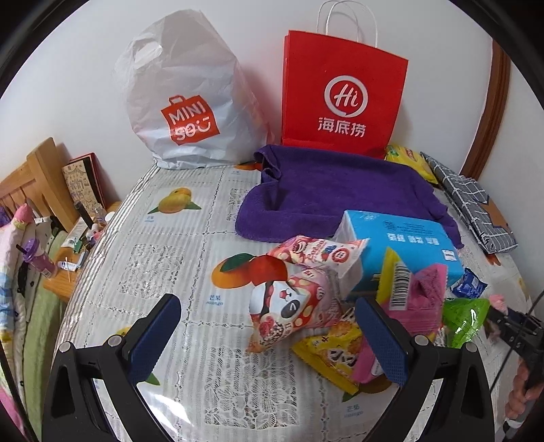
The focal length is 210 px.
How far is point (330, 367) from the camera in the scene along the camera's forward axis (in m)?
0.144

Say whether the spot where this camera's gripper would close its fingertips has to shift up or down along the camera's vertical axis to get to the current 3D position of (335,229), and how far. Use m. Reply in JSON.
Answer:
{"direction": "up", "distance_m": 0.043}

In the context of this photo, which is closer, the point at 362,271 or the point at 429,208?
the point at 362,271

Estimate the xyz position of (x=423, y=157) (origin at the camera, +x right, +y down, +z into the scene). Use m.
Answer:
(0.457, -0.231, 0.457)

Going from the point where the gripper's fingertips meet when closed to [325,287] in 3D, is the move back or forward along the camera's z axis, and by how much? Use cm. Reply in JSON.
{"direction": "forward", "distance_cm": 3.4}

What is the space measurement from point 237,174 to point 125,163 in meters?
0.417

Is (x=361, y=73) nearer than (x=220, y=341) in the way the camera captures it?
No

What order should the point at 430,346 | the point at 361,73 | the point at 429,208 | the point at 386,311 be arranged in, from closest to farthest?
the point at 430,346
the point at 386,311
the point at 361,73
the point at 429,208

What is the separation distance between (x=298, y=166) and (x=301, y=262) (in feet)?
0.822

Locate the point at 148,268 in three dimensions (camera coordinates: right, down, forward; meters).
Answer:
(-0.145, 0.038, 0.220)

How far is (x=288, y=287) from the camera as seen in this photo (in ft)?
0.508

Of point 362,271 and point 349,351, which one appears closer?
point 349,351

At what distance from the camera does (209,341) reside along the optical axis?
6.69 inches

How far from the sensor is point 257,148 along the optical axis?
1.236 feet

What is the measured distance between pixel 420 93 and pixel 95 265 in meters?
0.769

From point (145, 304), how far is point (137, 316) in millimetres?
15

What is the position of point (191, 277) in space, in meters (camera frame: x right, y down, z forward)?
(-0.085, 0.046, 0.216)

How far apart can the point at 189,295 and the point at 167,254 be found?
0.221 feet

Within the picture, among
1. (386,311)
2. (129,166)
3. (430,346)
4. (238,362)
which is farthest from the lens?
(129,166)

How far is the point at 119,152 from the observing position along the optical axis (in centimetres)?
47.0

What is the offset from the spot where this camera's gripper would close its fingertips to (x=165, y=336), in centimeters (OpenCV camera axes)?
(-4.9, 1.3, -4.7)

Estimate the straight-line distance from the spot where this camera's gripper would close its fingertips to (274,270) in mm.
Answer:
99

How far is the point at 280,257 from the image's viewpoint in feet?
0.715

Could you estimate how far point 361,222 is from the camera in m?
0.202

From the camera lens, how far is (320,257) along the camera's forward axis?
0.545 feet

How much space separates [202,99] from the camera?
10.56 inches

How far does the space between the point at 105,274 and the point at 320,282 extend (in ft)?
0.844
